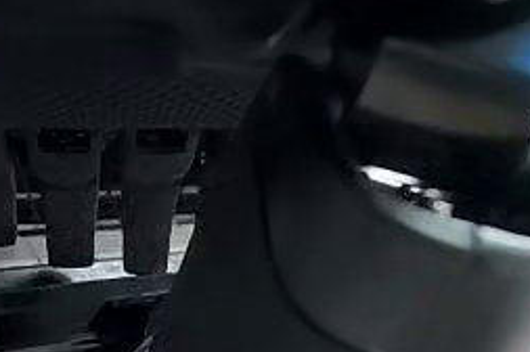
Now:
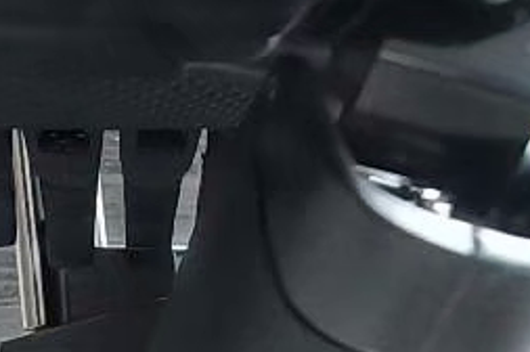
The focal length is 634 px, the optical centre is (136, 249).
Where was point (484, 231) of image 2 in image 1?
on the gripper
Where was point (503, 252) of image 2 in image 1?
on the gripper
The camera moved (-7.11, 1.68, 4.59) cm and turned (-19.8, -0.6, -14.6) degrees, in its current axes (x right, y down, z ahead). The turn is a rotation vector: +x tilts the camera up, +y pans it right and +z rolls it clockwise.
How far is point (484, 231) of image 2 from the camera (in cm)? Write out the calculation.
Match in image 1: it moves with the camera, so can't triangulate
Estimated depth ~ 5.2 cm
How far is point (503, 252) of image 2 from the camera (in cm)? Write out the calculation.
Match in image 1: it moves with the camera, so can't triangulate
Estimated depth ~ 5.0 cm
